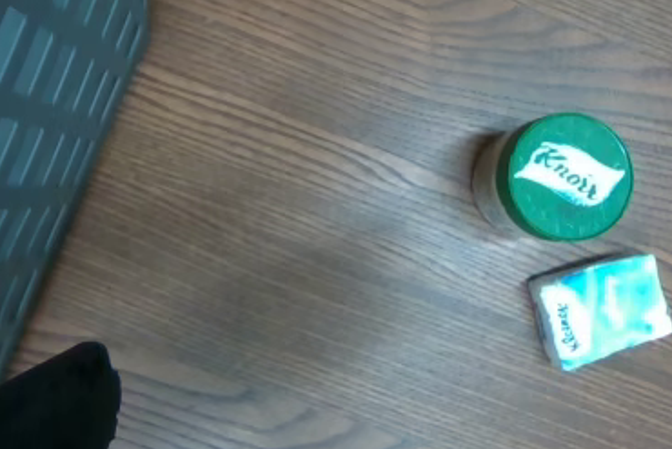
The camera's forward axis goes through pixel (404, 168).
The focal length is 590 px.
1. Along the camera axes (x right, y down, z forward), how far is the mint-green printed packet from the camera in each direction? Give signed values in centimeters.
(11.8, 8.1, 35.0)
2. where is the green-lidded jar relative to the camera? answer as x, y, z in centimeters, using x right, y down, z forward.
(7.5, 0.0, 29.4)
